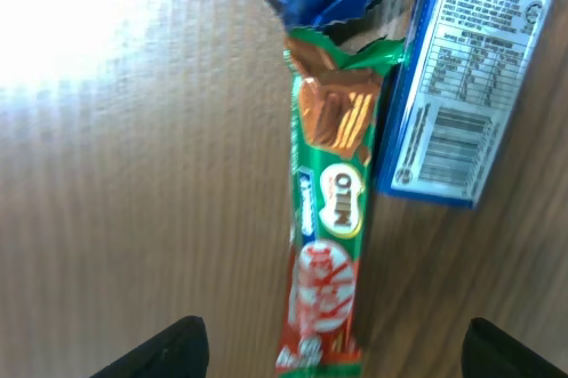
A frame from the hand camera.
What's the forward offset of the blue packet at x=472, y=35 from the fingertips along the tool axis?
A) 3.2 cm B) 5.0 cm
B
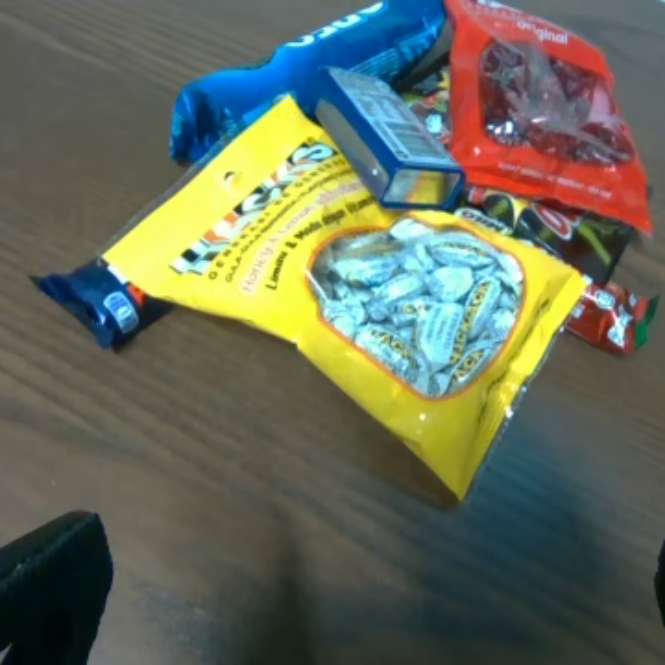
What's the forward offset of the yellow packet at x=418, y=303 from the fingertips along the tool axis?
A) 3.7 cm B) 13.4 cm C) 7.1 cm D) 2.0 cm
B
